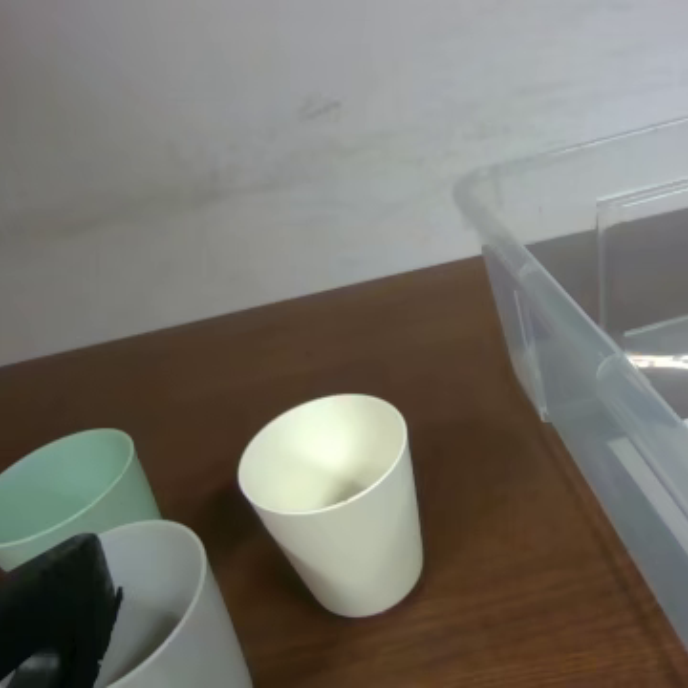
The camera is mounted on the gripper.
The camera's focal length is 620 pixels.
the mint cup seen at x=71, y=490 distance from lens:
32.8 cm
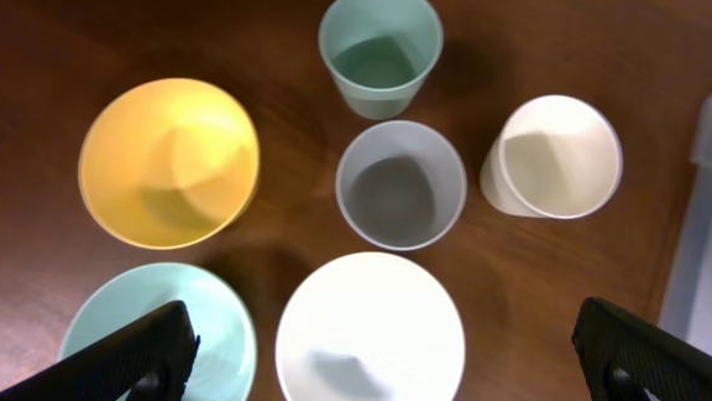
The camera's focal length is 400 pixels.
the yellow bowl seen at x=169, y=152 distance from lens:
31.5 cm
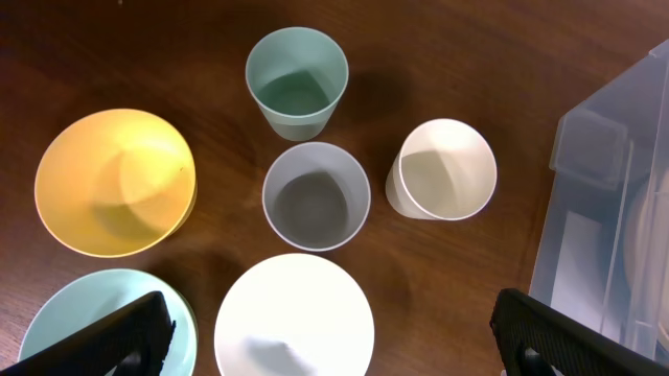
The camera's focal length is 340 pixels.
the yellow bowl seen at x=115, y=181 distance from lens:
30.5 cm
